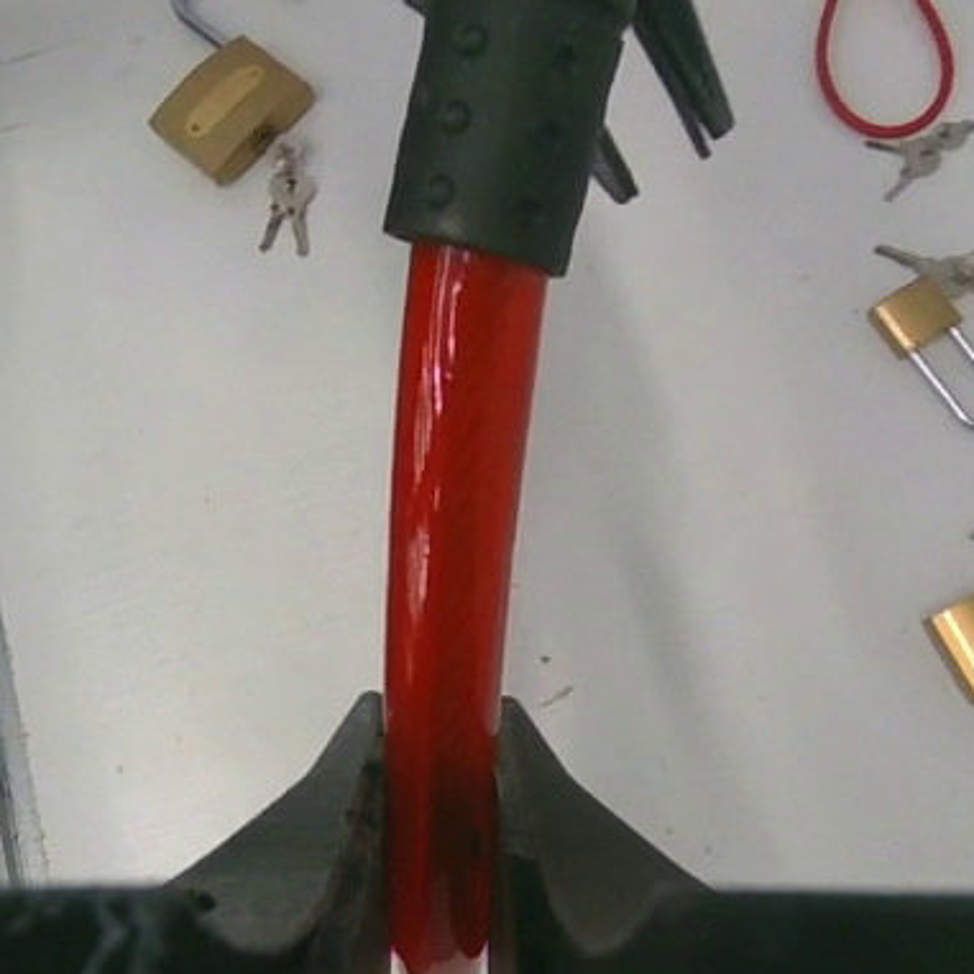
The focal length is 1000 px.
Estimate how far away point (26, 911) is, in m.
0.034
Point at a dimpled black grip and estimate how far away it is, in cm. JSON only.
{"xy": [520, 54], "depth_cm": 8.8}
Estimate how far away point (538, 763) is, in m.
0.113
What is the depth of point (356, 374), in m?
0.461
